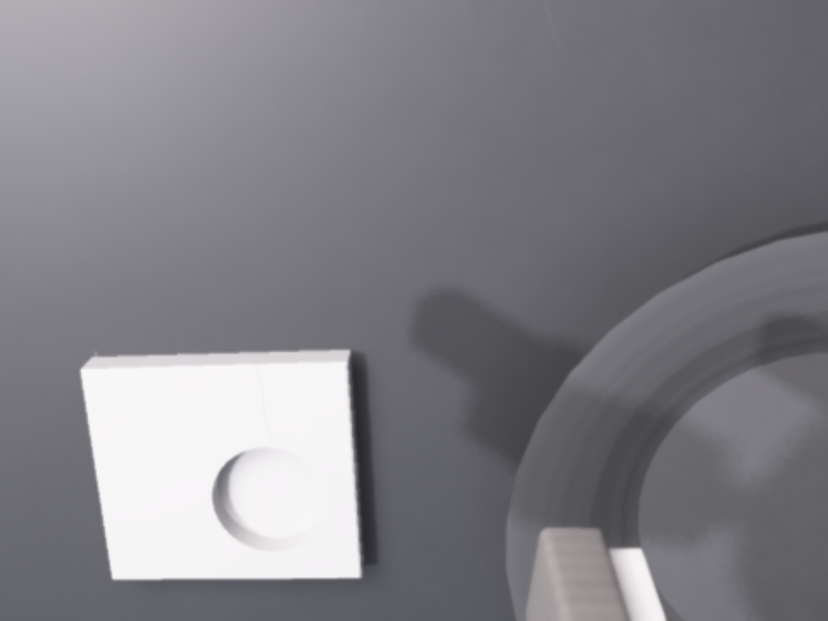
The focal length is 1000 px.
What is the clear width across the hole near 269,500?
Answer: ~3 cm
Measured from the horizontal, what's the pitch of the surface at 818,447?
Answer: ~0°
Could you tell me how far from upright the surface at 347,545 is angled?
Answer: ~89°
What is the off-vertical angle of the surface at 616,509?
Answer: ~60°
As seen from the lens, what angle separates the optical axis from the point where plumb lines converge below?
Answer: ~18°
